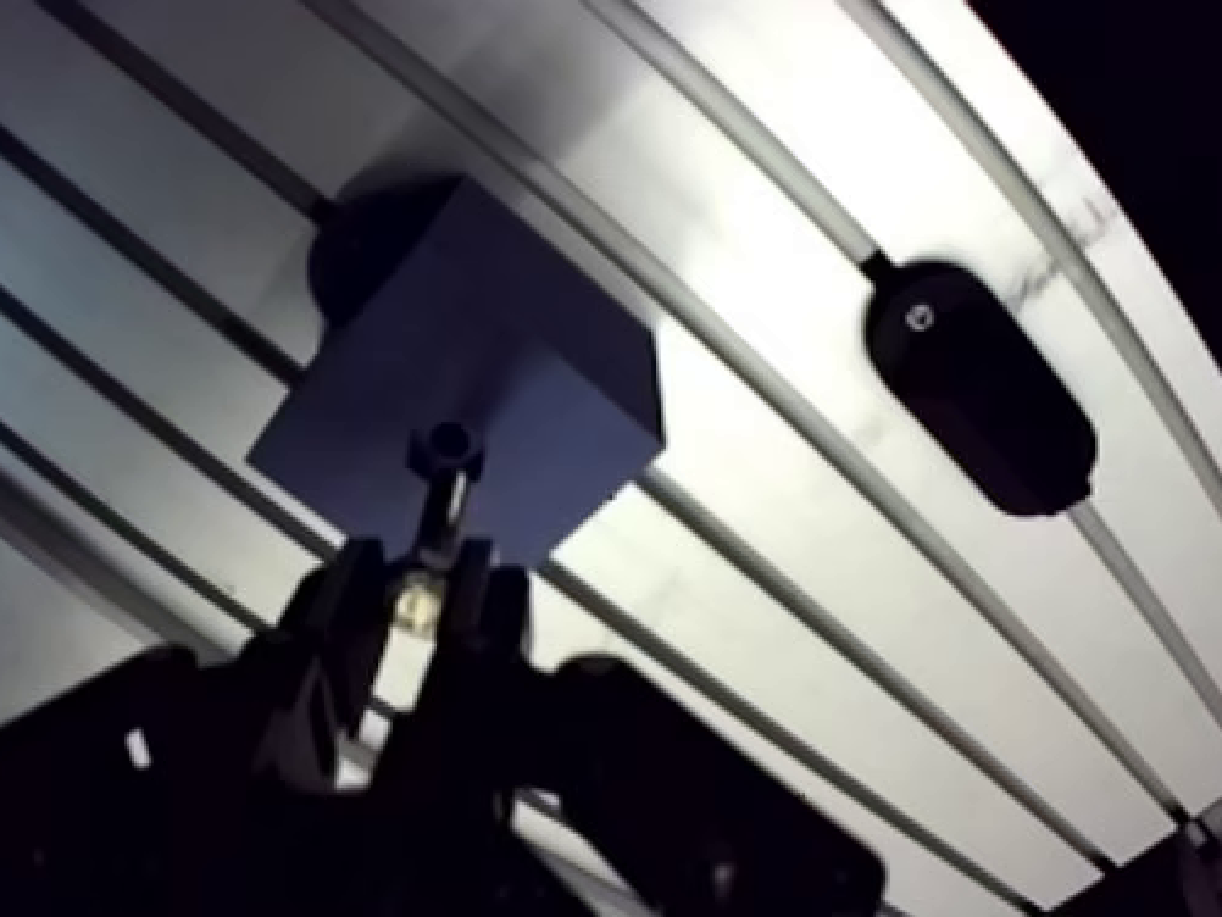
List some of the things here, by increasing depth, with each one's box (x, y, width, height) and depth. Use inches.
- dark blue box: [251, 178, 412, 388]; 7.9 in
- black round object: [307, 178, 152, 154]; 10.1 in
- black oval object: [863, 259, 235, 258]; 10.3 in

